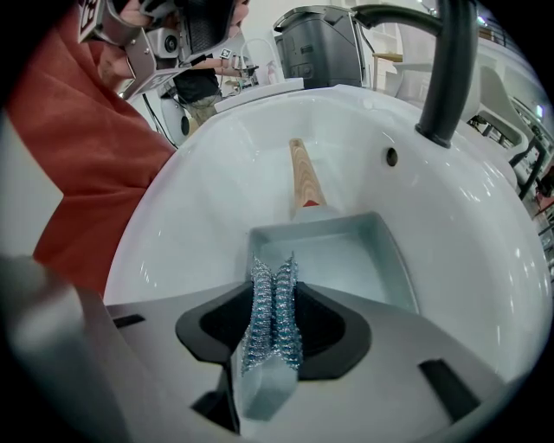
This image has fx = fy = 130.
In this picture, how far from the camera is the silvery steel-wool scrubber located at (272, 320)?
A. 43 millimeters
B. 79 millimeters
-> B
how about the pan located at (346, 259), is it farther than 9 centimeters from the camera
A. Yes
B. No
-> A
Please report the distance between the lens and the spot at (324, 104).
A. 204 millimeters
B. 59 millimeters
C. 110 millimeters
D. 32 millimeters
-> A
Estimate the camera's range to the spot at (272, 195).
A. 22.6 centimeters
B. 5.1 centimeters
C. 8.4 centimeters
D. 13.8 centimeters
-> A
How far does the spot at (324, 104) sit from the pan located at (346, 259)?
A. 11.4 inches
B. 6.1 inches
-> A
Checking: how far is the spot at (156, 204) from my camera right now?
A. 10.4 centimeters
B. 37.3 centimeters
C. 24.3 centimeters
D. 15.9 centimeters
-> A
